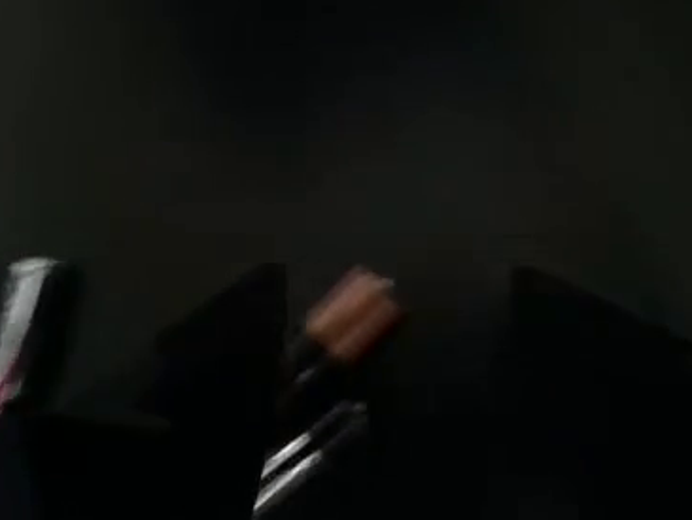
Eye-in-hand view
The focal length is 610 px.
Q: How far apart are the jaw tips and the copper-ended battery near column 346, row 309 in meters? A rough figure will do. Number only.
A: 0.02
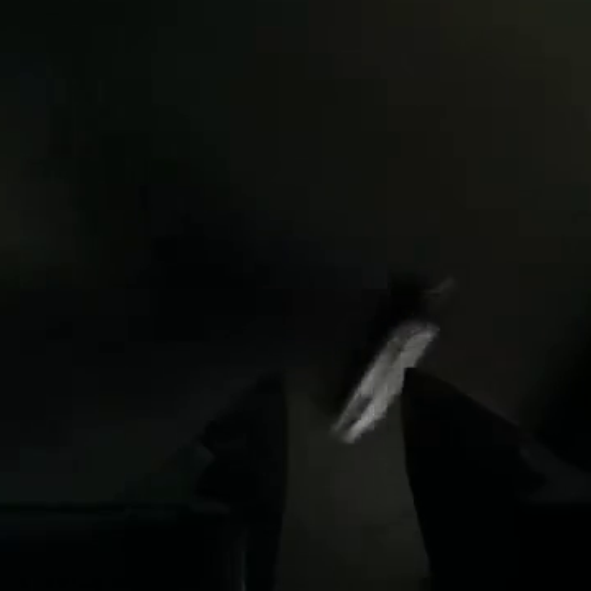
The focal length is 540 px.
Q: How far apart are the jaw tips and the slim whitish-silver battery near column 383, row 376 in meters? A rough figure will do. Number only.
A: 0.04
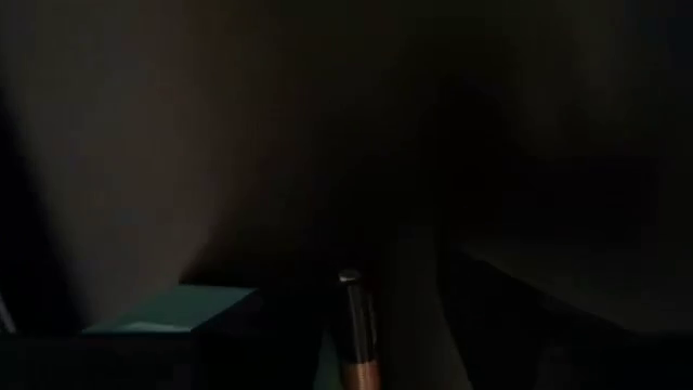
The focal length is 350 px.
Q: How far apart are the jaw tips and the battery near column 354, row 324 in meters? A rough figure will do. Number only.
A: 0.03
